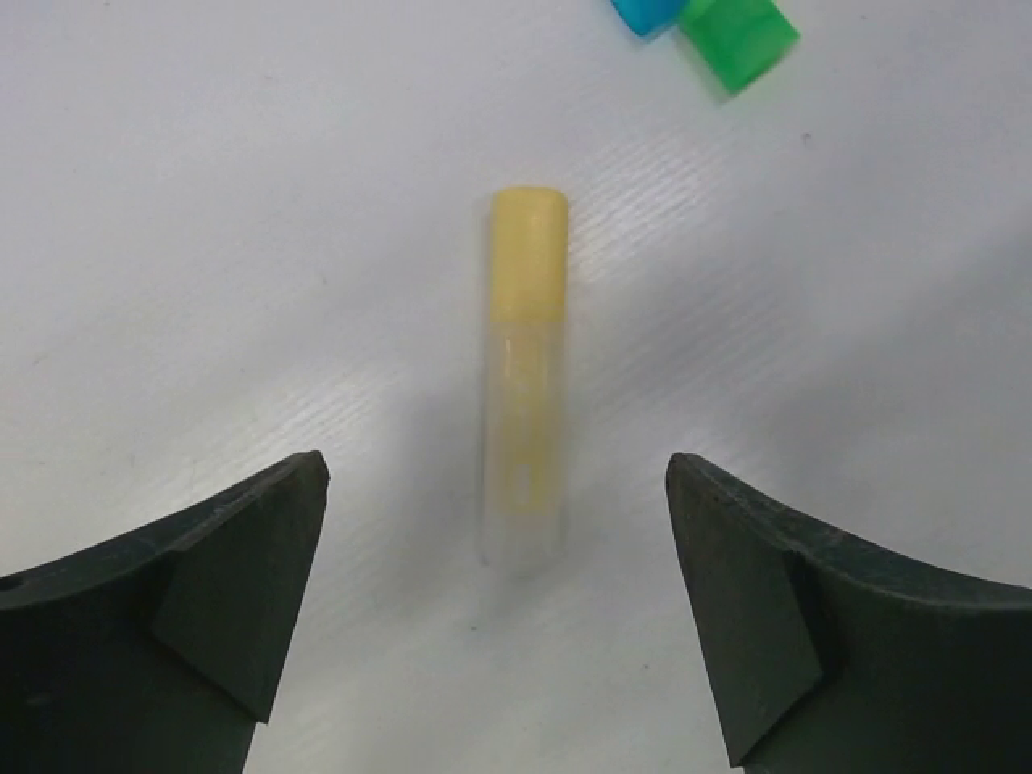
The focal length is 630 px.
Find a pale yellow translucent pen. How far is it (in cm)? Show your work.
Position in the image: (524, 471)
Edges: (523, 570), (527, 187)
Apparent size = sqrt((527 - 523)**2 + (570 - 187)**2) = 383 px
Real size ~ 12.1 cm
Depth = focal length * real size / apparent size = 630 * 12.1 / 383 = 19.9 cm
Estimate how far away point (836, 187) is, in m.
0.21
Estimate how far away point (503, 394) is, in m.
0.19
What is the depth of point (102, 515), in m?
0.20
